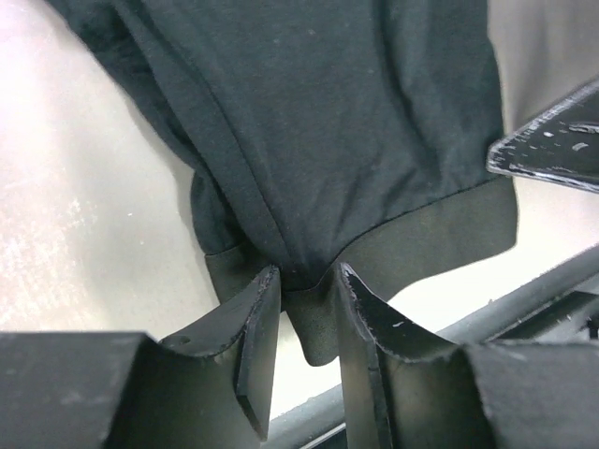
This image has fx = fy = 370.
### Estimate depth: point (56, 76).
Along the camera's viewing axis, point (56, 76) is 13 cm out.

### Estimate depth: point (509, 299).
Along the camera's viewing axis, point (509, 299) is 24 cm out.

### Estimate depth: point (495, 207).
Along the camera's viewing axis, point (495, 207) is 21 cm out.

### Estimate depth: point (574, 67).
Along the camera's viewing axis, point (574, 67) is 24 cm out.

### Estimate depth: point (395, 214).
Along the camera's viewing axis, point (395, 214) is 18 cm out.

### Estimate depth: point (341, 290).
Along the camera's viewing axis, point (341, 290) is 12 cm out.

